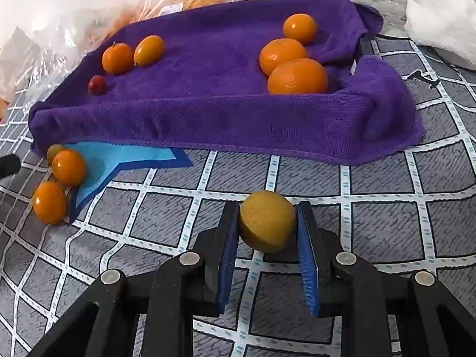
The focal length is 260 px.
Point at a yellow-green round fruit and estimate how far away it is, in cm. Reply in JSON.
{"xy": [266, 220], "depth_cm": 10.5}
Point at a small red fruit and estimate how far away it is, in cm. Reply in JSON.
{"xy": [97, 84], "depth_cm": 25.1}
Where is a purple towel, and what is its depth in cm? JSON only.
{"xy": [215, 103], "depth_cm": 15.4}
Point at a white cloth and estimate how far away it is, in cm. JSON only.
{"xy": [458, 10], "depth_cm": 16.8}
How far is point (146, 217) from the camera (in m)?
0.145
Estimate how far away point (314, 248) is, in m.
0.086
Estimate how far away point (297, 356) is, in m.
0.083
